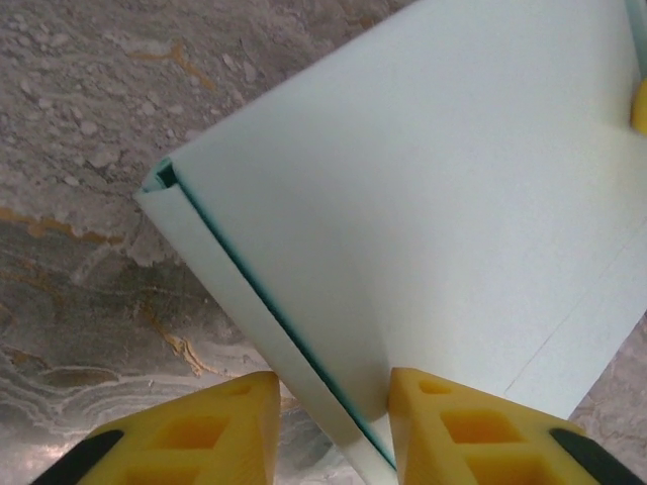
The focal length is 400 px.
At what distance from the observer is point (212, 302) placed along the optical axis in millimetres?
114

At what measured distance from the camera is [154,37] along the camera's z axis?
0.099 metres

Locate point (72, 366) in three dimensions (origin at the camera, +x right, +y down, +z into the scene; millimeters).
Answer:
(-65, 31, 99)

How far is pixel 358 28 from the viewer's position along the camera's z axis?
0.410 ft

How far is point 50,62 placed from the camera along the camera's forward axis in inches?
3.55

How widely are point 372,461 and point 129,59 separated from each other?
0.381 ft

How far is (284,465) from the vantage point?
0.131 m

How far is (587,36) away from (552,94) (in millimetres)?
25

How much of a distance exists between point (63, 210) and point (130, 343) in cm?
3.8

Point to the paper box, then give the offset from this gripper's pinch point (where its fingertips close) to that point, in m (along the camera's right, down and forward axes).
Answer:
(425,202), offset (0.023, -0.045, 0.007)

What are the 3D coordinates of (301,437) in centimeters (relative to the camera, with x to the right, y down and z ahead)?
(-0.9, 6.5, 13.3)

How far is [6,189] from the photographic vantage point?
0.292 feet

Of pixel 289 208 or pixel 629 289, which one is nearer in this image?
pixel 289 208

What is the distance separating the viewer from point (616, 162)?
13.6cm

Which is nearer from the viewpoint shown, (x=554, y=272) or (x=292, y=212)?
(x=292, y=212)

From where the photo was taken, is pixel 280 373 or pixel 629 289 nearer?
pixel 280 373

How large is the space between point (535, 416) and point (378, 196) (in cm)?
5.4

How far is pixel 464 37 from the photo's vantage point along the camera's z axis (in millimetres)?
102
